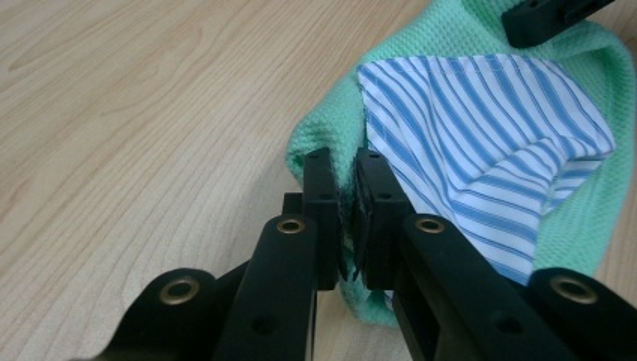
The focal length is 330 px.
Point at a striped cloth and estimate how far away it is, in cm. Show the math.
Pixel: (490, 131)
Edge pixels: (382, 60), (566, 196)
Span in pixels = √((566 - 382)² + (196 - 60)²) = 229 px
Real span ≈ 10.5 cm
Depth = focal length · real span / span in pixels = 330 · 10.5 / 229 = 15.1 cm
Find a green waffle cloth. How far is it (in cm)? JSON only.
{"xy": [457, 29], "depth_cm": 13.9}
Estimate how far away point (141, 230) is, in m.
0.142
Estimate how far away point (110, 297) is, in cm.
13.0
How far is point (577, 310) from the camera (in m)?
0.055
